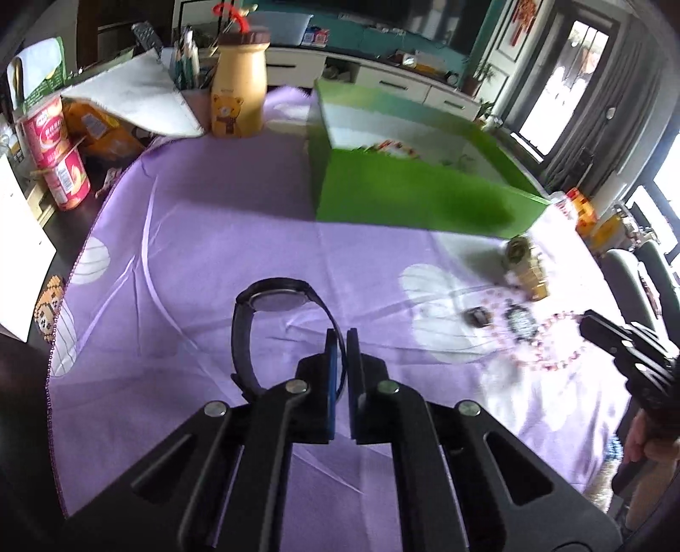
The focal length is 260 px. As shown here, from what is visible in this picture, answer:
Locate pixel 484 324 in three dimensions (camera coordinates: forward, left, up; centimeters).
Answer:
(19.8, -12.5, -4.8)

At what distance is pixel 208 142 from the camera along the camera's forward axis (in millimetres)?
259

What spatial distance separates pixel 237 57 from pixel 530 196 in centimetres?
35.5

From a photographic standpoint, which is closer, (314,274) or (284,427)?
(284,427)

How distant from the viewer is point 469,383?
0.164 m

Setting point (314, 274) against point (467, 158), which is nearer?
point (314, 274)

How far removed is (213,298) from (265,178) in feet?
0.451

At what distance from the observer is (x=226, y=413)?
65mm

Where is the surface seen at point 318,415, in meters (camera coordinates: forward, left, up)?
(0.069, 0.006, -0.044)

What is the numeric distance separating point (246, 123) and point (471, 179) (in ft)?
0.851

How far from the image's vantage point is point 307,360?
0.312ft

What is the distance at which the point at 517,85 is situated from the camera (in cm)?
178.9

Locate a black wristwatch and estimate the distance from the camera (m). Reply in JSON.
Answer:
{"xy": [276, 299], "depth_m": 0.126}

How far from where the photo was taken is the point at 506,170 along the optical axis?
30.1cm

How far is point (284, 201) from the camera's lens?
227 mm

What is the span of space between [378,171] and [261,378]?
16.2 centimetres

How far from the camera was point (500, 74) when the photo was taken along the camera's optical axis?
1.677 m

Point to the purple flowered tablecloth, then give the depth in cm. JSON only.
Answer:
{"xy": [191, 237], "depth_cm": 18.0}

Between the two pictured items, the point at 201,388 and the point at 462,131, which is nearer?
the point at 201,388
